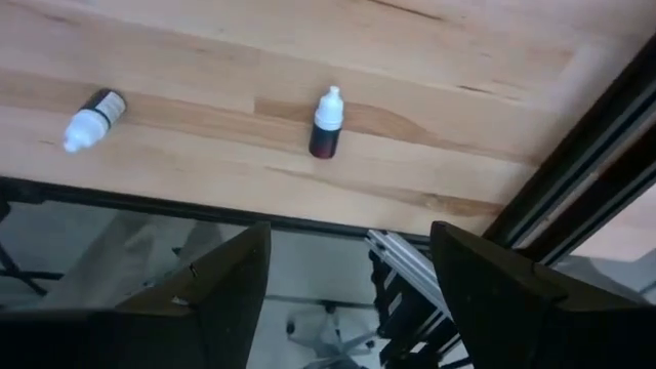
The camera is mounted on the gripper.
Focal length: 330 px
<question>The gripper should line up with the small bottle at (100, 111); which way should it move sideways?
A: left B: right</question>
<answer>A</answer>
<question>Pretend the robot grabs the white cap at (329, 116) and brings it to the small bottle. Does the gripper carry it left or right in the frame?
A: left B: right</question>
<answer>A</answer>
